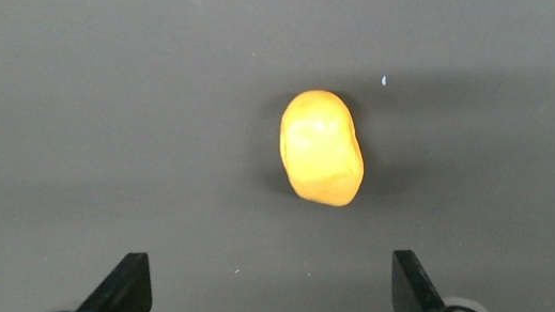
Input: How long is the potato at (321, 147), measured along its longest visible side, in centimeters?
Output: It's 8.8 cm long.
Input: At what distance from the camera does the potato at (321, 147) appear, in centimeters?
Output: Depth: 29.4 cm.
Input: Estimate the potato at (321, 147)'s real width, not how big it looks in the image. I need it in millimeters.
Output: 58 mm or so.
